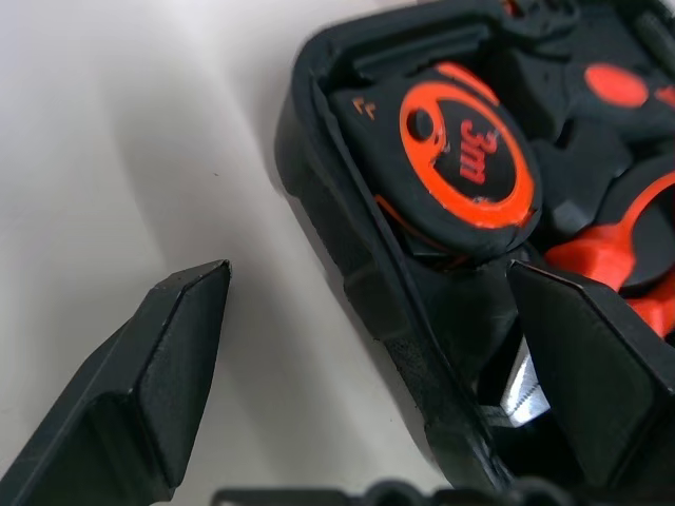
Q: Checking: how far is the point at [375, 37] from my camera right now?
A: 10.7 centimetres.
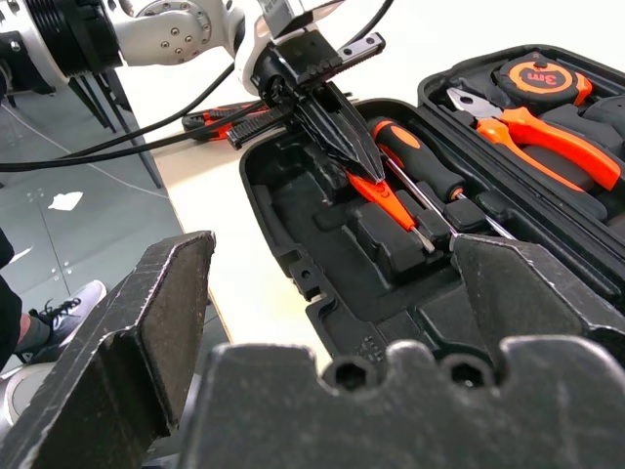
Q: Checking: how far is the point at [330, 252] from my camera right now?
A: 24.0 centimetres.
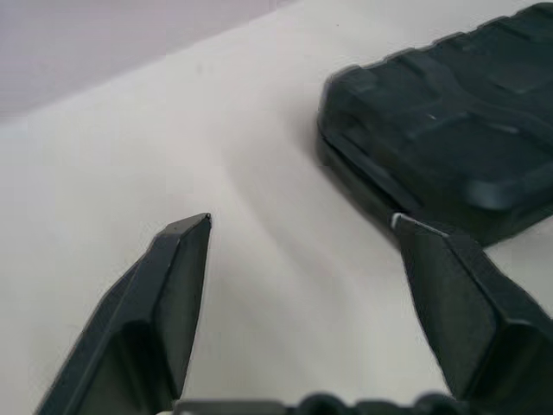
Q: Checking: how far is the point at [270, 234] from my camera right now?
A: 19.3 centimetres.
